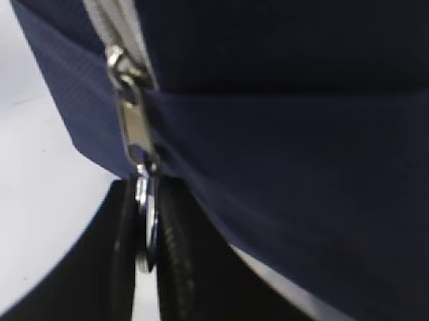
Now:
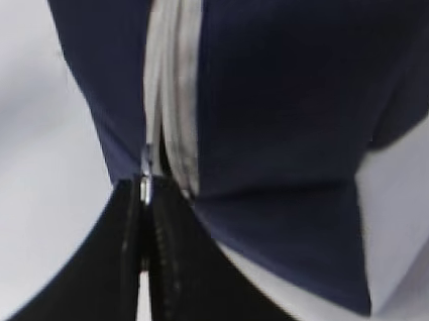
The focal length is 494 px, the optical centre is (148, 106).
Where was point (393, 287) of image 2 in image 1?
out of view
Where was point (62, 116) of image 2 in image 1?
[33, 92]
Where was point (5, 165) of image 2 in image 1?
out of view
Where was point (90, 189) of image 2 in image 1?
[57, 180]
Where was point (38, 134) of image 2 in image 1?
[1, 113]
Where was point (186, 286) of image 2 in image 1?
on the gripper
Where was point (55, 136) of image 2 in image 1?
[21, 116]
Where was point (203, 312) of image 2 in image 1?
on the gripper
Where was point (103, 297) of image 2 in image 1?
on the gripper
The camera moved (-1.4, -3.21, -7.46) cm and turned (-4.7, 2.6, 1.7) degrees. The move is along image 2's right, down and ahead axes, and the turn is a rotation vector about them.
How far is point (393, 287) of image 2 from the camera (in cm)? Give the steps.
Same point in image 1: out of view, so can't triangulate
Depth by eye ≈ 22.6 cm
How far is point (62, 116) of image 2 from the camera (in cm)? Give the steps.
Same point in image 1: (33, 92)
Lens distortion: small
Without the rotation = (33, 92) rotated by (4.7, -2.6, -1.7) degrees = (7, 55)
Parallax in y = 55 − 116 = -61 px
Pixels from centre = 55 − 106 = -51 px
Depth = (focal length × move down − pixels from centre × move ahead) / parallax = (494 × (-3.21) − (-51) × (-7.46)) / (-61) = (-1585.74 − 380.46) / (-61) = -1966.2 / (-61) = 32.2 cm
